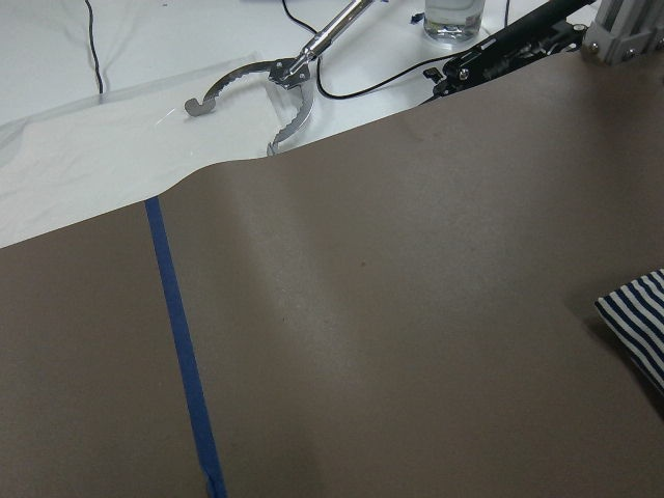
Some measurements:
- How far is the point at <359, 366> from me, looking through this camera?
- Around 10.8 in.
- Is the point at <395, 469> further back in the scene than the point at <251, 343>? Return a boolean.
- False
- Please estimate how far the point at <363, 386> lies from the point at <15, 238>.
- About 15.7 in apart.
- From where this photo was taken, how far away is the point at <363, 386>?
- About 10.6 in.
